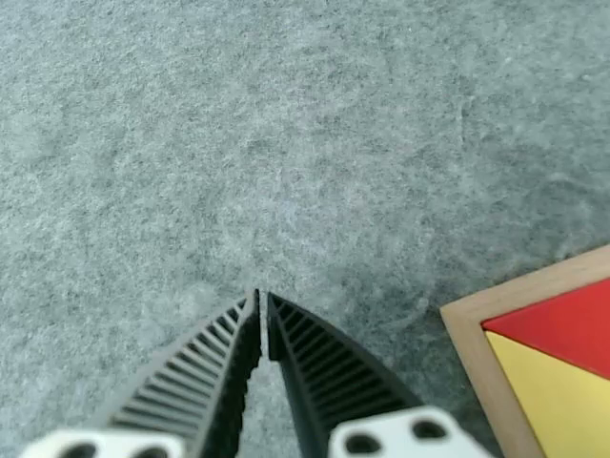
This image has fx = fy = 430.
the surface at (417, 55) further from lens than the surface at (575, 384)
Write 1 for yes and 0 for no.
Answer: 1
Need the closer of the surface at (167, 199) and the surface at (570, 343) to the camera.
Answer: the surface at (570, 343)
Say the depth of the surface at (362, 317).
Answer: 15.1cm
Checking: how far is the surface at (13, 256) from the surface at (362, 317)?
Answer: 17.3cm
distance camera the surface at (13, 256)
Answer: 21.0cm
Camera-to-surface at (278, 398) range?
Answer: 15.0cm
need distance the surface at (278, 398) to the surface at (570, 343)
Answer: 9.4cm
